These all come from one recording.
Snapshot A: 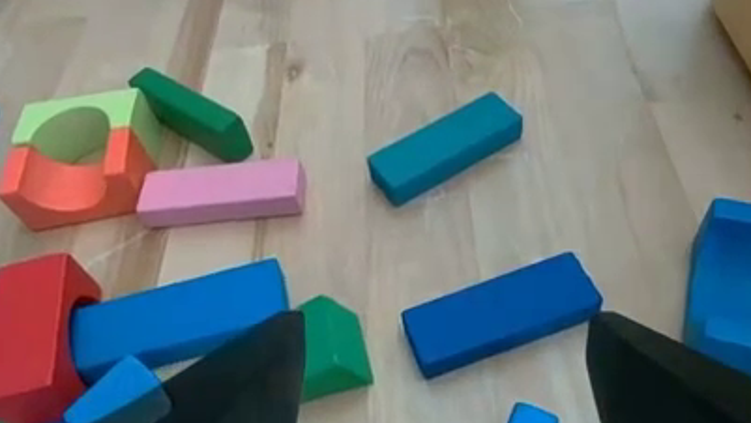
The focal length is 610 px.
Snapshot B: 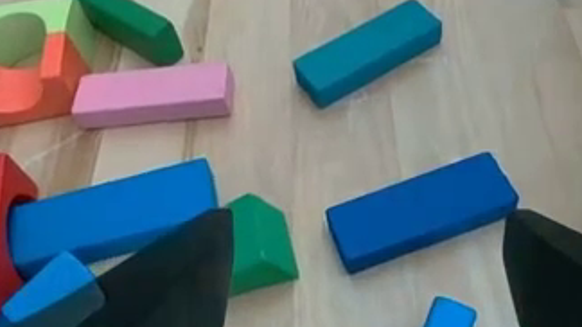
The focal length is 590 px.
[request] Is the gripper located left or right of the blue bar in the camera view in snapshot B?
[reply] left
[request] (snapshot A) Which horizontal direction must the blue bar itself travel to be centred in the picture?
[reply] left
